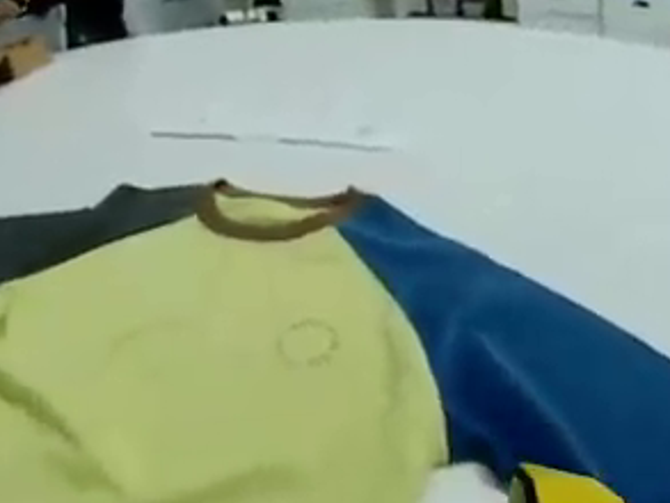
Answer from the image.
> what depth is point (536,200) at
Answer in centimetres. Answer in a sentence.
Measured from the camera, point (536,200) is 34.3 centimeters away.
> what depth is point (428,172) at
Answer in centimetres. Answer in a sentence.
Measured from the camera, point (428,172) is 38.9 centimeters away.
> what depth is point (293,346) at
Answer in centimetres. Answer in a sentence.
Measured from the camera, point (293,346) is 25.5 centimeters away.
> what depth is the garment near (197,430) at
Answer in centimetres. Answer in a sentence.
Measured from the camera, the garment near (197,430) is 21.6 centimeters away.
